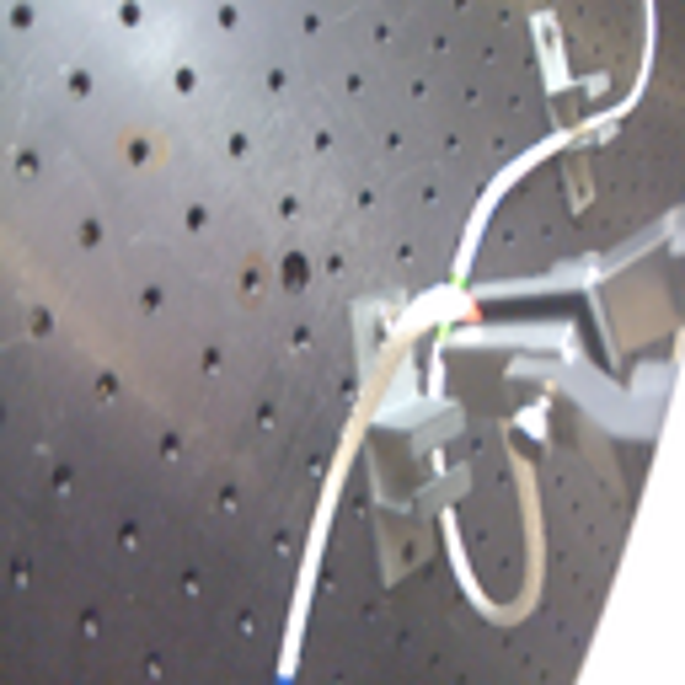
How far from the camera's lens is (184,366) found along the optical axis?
0.17 meters

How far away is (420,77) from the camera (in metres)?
0.23

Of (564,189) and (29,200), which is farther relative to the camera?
(564,189)

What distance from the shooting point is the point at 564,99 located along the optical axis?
291 mm

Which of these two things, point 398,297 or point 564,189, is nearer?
point 398,297

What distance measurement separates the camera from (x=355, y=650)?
21.4 cm

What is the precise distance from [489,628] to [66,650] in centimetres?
19.9

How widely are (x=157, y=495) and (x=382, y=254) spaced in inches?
4.30

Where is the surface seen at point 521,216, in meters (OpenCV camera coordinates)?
(0.088, -0.050, 0.274)

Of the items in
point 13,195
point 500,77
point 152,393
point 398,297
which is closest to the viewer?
point 13,195

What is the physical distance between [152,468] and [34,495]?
3.7 centimetres

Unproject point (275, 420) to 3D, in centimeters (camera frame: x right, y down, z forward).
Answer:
(-2.5, 1.9, 19.2)

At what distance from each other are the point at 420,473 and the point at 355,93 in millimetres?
117

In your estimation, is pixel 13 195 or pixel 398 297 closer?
pixel 13 195

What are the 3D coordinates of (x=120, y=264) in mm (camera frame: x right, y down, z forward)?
(-68, -18, 159)

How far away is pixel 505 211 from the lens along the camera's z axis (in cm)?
26.6

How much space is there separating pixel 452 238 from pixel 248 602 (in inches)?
5.60

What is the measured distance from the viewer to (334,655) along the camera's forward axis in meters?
0.21

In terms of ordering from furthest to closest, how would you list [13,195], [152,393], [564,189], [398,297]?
[564,189] → [398,297] → [152,393] → [13,195]

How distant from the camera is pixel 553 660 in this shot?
0.998 ft

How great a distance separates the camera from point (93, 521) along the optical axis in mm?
154

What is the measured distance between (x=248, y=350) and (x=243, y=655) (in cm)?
8.1

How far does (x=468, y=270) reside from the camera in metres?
0.25
